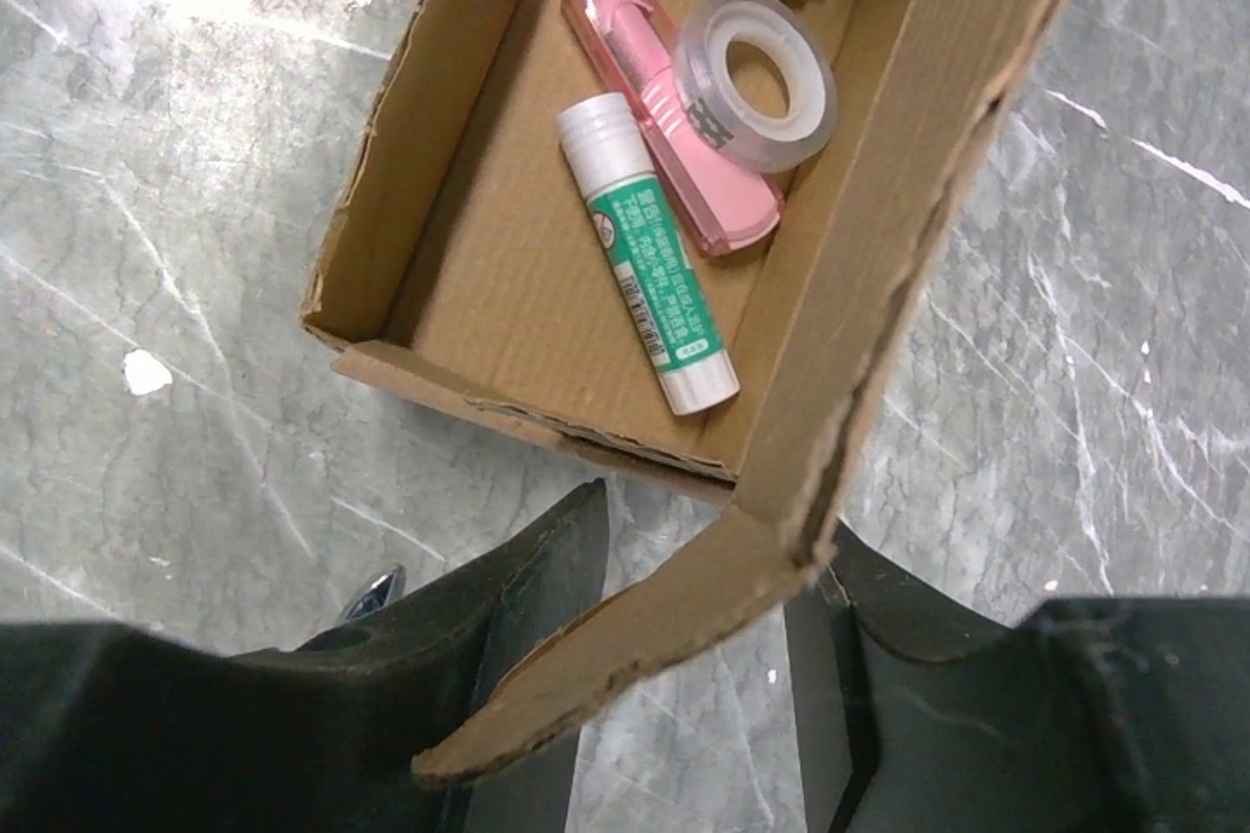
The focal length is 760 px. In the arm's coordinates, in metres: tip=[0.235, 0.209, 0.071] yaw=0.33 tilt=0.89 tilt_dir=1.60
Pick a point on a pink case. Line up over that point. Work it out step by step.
Pink case: at (726, 198)
Where the gripper would land: (622, 473)
Offset right in the image ≈ 0.024 m
Offset up in the image ≈ 0.074 m
Image right, in the arm's axes = (cos(yaw), sin(yaw)) = (cos(0.33), sin(0.33)) = (0.946, 0.324)
Image up, in the arm's axes = (-sin(yaw), cos(yaw)) = (-0.324, 0.946)
Move = offset right * image right + offset up * image up = 0.024 * (0.946, 0.324) + 0.074 * (-0.324, 0.946) = (-0.001, 0.078) m
Goal = tip + move = (0.235, 0.209) + (-0.001, 0.078) = (0.234, 0.287) m
Length of the move = sqrt((-0.001)^2 + 0.078^2) = 0.078 m
Lined up already (within 0.02 m)? 0.078 >= 0.02, so no
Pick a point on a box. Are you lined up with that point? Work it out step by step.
Box: at (466, 308)
Where the gripper would land: (622, 473)
Offset right in the image ≈ -0.042 m
Offset up in the image ≈ 0.045 m
Image right, in the arm's axes = (cos(yaw), sin(yaw)) = (cos(0.33), sin(0.33)) = (0.946, 0.324)
Image up, in the arm's axes = (-sin(yaw), cos(yaw)) = (-0.324, 0.946)
Move = offset right * image right + offset up * image up = -0.042 * (0.946, 0.324) + 0.045 * (-0.324, 0.946) = (-0.054, 0.029) m
Goal = tip + move = (0.235, 0.209) + (-0.054, 0.029) = (0.181, 0.238) m
Length of the move = sqrt((-0.054)^2 + 0.029^2) = 0.061 m
Lined up (within 0.02 m)? 0.061 >= 0.02, so no
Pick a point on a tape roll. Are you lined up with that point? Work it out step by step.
Tape roll: at (761, 139)
Where the gripper would land: (622, 473)
Offset right in the image ≈ 0.033 m
Offset up in the image ≈ 0.089 m
Image right, in the arm's axes = (cos(yaw), sin(yaw)) = (cos(0.33), sin(0.33)) = (0.946, 0.324)
Image up, in the arm's axes = (-sin(yaw), cos(yaw)) = (-0.324, 0.946)
Move = offset right * image right + offset up * image up = 0.033 * (0.946, 0.324) + 0.089 * (-0.324, 0.946) = (0.002, 0.095) m
Goal = tip + move = (0.235, 0.209) + (0.002, 0.095) = (0.237, 0.304) m
Length of the move = sqrt(0.002^2 + 0.095^2) = 0.095 m
Lined up (within 0.02 m)? 0.095 >= 0.02, so no
